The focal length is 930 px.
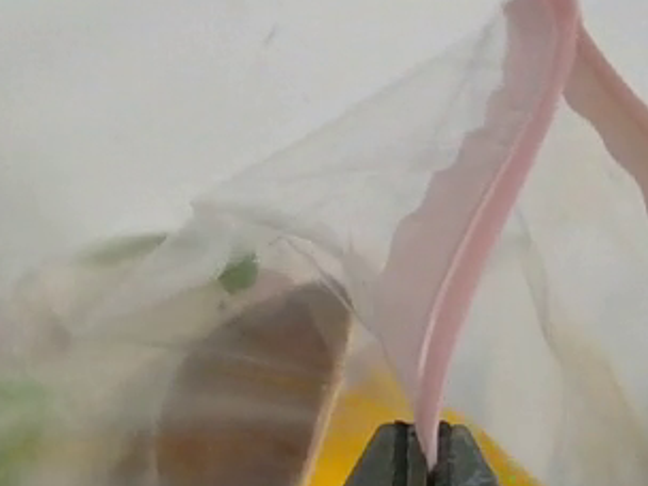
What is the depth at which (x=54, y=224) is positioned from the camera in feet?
1.45

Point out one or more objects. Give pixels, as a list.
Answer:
- thin pink zipper strip (487,195)

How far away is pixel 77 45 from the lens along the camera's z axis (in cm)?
46.8

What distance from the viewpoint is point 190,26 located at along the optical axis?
493 millimetres

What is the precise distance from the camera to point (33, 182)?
442mm

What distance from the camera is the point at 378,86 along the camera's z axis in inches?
20.72

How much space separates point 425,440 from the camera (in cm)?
12.7

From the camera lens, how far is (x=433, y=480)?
11.2 cm
